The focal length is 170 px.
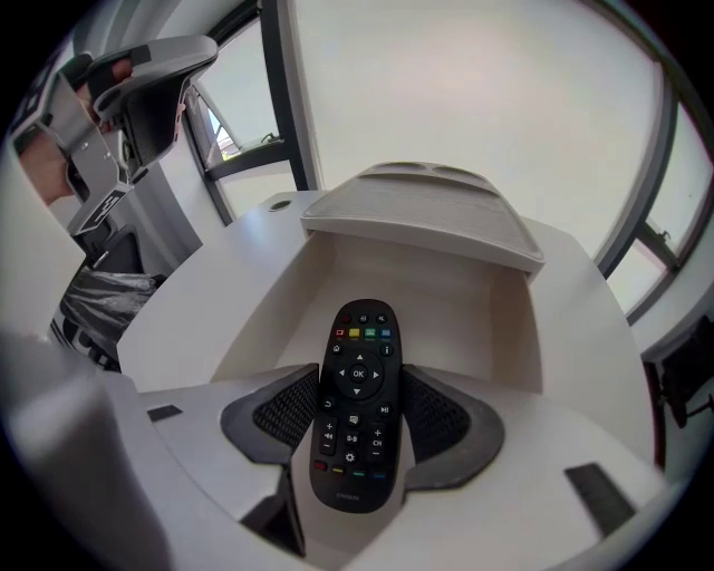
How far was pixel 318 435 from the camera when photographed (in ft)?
0.275

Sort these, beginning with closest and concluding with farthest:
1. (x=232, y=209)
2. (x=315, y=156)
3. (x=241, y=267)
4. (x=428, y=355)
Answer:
(x=428, y=355) → (x=241, y=267) → (x=315, y=156) → (x=232, y=209)

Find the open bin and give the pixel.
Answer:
(457, 307)

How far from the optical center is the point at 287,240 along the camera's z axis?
11.05 inches

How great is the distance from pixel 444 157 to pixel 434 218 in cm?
66.5

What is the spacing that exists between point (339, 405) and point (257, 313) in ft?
0.342

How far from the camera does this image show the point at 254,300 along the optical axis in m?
0.192

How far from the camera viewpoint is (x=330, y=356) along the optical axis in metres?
0.105

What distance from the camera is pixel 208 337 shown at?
15.7cm

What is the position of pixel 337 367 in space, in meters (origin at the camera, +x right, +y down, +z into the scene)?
(-0.014, 0.054, 0.101)

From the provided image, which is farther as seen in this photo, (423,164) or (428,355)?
(423,164)

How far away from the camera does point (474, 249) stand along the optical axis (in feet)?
0.311

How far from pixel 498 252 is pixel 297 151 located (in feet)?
2.778

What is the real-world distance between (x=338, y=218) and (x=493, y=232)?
4.54 inches

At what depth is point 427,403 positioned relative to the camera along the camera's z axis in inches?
2.96

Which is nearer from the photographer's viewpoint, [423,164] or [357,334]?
[357,334]

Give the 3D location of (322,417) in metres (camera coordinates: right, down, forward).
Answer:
(-0.023, 0.086, 0.090)

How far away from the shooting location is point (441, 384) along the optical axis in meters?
0.075
